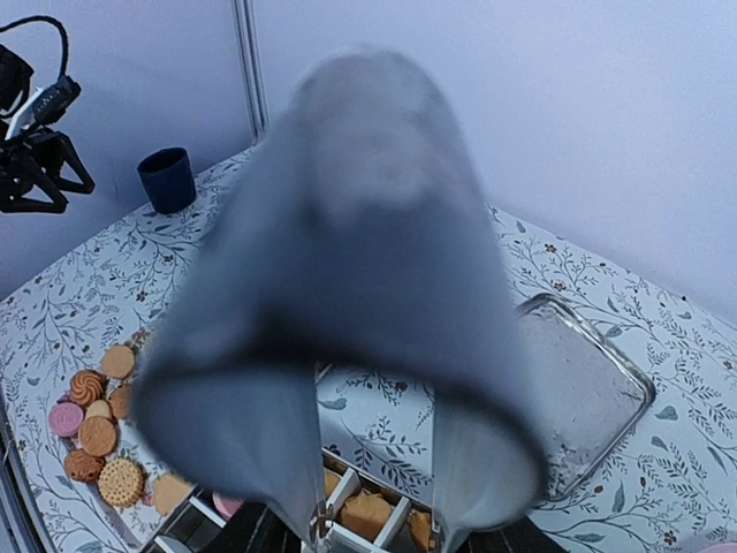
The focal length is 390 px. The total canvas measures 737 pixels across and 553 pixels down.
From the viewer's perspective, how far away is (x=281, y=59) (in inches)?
27.18

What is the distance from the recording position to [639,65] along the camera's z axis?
1.101 ft

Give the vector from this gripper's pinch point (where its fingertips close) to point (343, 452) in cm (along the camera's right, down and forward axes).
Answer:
(-2.4, 10.2, 22.5)

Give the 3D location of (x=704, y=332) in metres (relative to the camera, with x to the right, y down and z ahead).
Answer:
(0.439, 0.076, 0.382)

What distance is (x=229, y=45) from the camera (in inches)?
26.89

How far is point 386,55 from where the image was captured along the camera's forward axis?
0.554 meters

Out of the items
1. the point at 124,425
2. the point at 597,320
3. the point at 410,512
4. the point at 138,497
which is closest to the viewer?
the point at 410,512

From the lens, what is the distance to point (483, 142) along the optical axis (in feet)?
1.777

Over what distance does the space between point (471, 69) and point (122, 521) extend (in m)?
0.664

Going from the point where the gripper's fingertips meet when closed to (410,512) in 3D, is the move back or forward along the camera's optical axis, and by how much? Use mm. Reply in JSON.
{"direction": "forward", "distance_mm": 147}

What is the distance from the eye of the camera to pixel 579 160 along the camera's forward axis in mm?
459

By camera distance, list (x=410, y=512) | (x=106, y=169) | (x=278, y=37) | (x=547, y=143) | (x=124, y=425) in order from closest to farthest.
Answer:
(x=410, y=512) → (x=124, y=425) → (x=547, y=143) → (x=106, y=169) → (x=278, y=37)

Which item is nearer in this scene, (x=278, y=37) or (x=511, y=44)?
(x=511, y=44)

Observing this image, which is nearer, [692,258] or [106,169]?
[692,258]

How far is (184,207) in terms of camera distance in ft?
2.000

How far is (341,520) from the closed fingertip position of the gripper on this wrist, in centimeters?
19.9

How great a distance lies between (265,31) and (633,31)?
656 millimetres

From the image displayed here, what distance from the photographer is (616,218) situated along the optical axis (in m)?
0.465

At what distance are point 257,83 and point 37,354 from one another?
0.675 meters

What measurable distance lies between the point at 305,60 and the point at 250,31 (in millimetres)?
163

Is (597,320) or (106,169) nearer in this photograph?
(597,320)

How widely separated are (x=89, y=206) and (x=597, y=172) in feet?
2.755

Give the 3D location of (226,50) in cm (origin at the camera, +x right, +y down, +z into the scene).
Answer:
(-29.8, -46.4, 68.3)

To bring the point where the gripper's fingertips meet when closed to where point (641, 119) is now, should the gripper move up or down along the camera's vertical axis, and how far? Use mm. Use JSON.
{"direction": "up", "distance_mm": 240}

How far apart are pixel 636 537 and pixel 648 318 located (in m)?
0.274

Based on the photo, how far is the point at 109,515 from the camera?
0.837 feet

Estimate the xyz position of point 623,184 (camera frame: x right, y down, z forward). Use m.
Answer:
(0.334, -0.118, 0.434)
